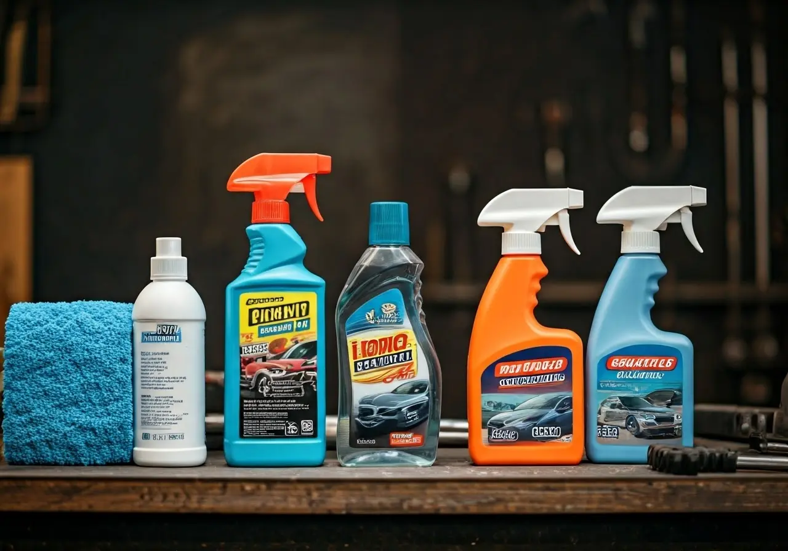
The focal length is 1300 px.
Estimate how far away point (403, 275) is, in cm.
116.0
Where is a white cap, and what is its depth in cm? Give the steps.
Position in the image: (652, 214)
Opposite edges: (598, 222), (705, 203)
Size in the image = sqrt((705 - 598)^2 + (222 - 203)^2) = 109 px
True size ≈ 10.0 cm
Distance from the camera = focal length * true size / size in the image = 1300 * 10.0 / 109 = 119.3 cm
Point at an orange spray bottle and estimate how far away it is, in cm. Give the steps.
Position in the image: (522, 346)
Opposite edges: (522, 464), (525, 190)
Size in the image = sqrt((525 - 522)^2 + (464 - 190)^2) = 274 px
True size ≈ 24.3 cm
Distance from the camera = focal length * true size / size in the image = 1300 * 24.3 / 274 = 115.3 cm
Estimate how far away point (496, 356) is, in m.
1.151
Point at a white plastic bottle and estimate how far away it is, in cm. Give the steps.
Position in the image: (169, 364)
Opposite edges: (168, 237), (169, 465)
Size in the image = sqrt((169 - 168)^2 + (465 - 237)^2) = 228 px
True size ≈ 20.0 cm
Distance from the camera = focal length * true size / size in the image = 1300 * 20.0 / 228 = 114.0 cm
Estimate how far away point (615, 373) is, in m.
1.157
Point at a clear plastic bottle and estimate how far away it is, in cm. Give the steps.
Position in the image: (386, 353)
Opposite edges: (384, 202), (388, 464)
Size in the image = sqrt((388 - 384)^2 + (464 - 202)^2) = 262 px
True size ≈ 23.2 cm
Distance from the camera = focal length * true size / size in the image = 1300 * 23.2 / 262 = 115.1 cm
